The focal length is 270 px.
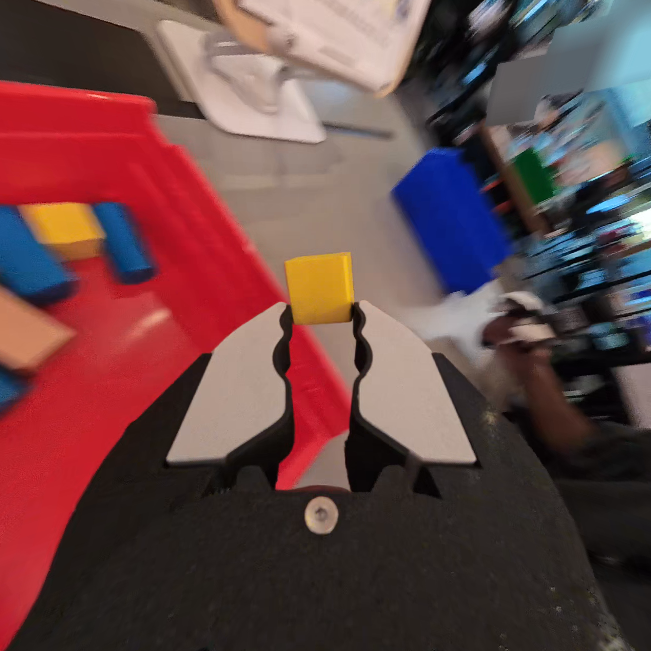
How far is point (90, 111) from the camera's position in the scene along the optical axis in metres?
0.169

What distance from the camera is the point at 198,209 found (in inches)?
8.02

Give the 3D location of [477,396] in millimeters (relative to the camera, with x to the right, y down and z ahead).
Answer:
(43, 20, 77)

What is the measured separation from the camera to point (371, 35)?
35.0 cm

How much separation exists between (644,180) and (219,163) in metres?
5.520

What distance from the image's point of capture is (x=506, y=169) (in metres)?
1.487

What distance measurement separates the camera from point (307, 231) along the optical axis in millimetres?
396

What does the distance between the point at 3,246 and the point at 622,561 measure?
2.325 feet

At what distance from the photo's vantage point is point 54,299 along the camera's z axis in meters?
0.195

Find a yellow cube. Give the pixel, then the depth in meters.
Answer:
(318, 287), 0.124 meters

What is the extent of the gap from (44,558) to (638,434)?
756mm

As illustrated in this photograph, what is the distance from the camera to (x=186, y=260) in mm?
236

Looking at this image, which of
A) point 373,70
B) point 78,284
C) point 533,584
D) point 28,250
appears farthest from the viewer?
point 373,70

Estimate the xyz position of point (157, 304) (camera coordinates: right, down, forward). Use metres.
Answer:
(-0.149, -0.019, 0.243)

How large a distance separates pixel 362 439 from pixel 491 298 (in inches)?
33.10

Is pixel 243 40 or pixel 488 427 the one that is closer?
pixel 488 427

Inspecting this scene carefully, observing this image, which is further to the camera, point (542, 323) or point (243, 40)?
point (542, 323)

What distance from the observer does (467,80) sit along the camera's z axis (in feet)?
11.243
